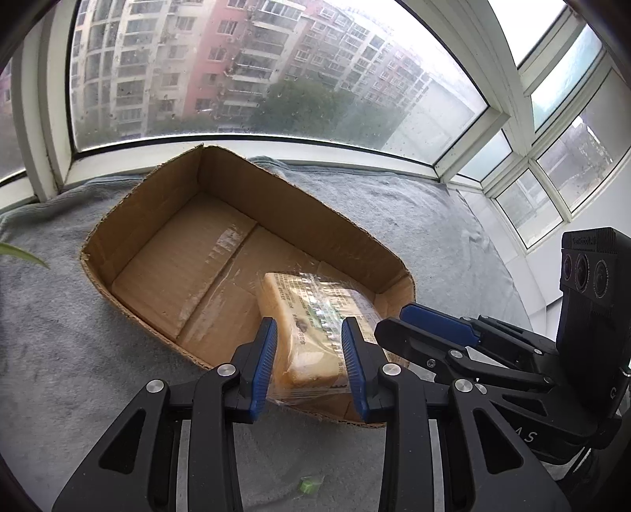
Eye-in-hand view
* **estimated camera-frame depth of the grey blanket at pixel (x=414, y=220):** 17 inches
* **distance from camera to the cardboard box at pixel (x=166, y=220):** 8 inches
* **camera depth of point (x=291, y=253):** 10 inches
